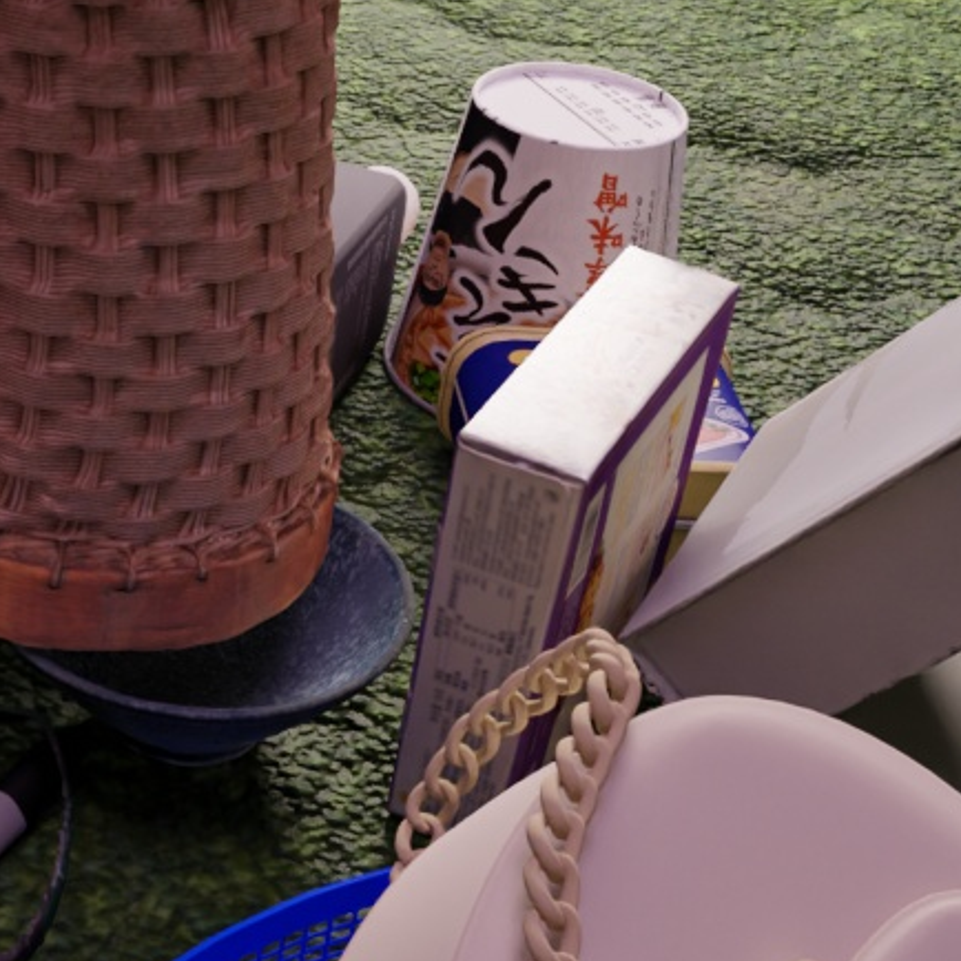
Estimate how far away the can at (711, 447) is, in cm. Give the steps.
Edge pixels: (457, 341), (718, 490)
Physical size ≈ 11.5 cm
Size in pixels = √((718 − 457)² + (490 − 341)²) = 301 px
Focal length ≈ 2030 px
Distance from the camera = focal length × physical size / size in pixels = 2030 × 11.5 / 301 = 77.6 cm
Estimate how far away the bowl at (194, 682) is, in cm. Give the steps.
Edge pixels: (83, 708), (403, 564)
Physical size ≈ 11.3 cm
Size in pixels = √((403 − 83)² + (708 − 564)²) = 351 px
Distance from the camera = focal length × physical size / size in pixels = 2030 × 11.3 / 351 = 65.4 cm
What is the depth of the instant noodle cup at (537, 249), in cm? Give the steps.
Edge pixels: (548, 61), (432, 411)
Physical size ≈ 15.3 cm
Size in pixels = √((548 − 432)² + (411 − 61)²) = 369 px
Distance from the camera = focal length × physical size / size in pixels = 2030 × 15.3 / 369 = 84.2 cm
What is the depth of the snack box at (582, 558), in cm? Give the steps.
Edge pixels: (732, 283), (395, 807)
Physical size ≈ 19.8 cm
Size in pixels = √((732 − 395)² + (807 − 283)²) = 623 px
Distance from the camera = focal length × physical size / size in pixels = 2030 × 19.8 / 623 = 64.5 cm
